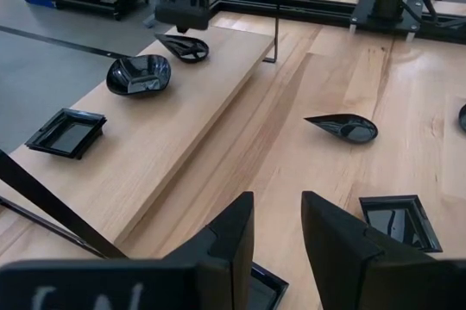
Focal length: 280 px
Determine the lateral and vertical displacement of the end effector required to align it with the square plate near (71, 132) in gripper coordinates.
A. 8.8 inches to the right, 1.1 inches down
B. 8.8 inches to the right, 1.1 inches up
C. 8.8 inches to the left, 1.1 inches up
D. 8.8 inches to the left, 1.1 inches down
D. 8.8 inches to the left, 1.1 inches down
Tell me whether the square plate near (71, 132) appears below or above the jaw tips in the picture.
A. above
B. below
A. above
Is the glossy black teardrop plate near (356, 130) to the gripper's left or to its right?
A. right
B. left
A. right
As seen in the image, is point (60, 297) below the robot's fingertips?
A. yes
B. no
A. yes
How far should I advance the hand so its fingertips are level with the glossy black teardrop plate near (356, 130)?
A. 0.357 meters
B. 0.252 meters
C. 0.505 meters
B. 0.252 meters
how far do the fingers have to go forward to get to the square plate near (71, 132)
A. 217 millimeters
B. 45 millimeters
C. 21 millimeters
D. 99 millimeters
A. 217 millimeters
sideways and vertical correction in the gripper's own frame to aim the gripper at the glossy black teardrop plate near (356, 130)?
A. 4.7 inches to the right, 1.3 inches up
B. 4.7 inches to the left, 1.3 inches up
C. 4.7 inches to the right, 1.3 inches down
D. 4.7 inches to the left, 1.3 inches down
C. 4.7 inches to the right, 1.3 inches down
